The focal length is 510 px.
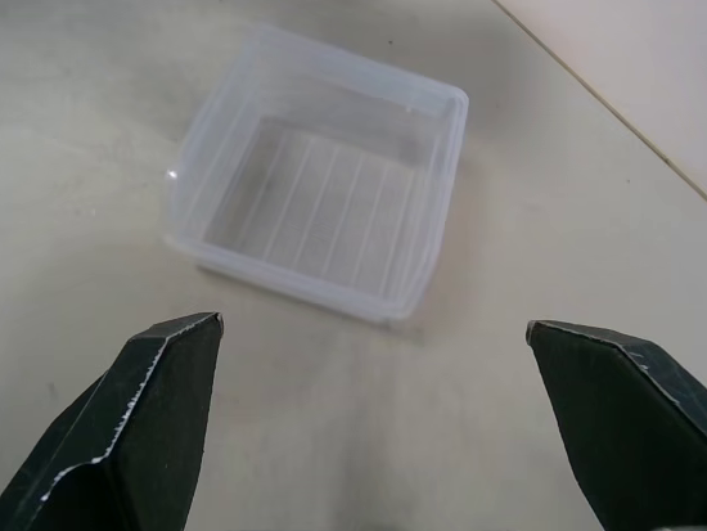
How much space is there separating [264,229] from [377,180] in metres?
0.064

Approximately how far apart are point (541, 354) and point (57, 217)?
0.190m

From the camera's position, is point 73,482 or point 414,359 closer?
point 73,482

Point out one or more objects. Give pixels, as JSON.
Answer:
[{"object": "clear ribbed box", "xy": [438, 188]}]

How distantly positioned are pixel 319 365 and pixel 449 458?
0.059 m

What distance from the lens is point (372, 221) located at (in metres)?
0.237

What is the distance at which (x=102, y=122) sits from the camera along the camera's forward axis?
0.751 feet

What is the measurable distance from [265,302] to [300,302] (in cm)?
1.4

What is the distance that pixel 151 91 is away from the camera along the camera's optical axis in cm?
24.4

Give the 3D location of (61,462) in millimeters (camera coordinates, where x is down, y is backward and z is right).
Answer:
(22, -55, -33)

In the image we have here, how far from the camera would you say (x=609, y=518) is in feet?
0.250

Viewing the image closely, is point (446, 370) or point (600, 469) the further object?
point (446, 370)

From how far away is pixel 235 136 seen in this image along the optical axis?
0.236 metres

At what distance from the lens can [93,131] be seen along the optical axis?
0.740ft

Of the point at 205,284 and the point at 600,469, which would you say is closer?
the point at 600,469

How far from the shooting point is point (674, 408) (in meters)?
0.066

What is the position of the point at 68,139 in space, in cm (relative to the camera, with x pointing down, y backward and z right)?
(-5.6, -22.1, -12.7)

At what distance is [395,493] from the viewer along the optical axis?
0.582 feet
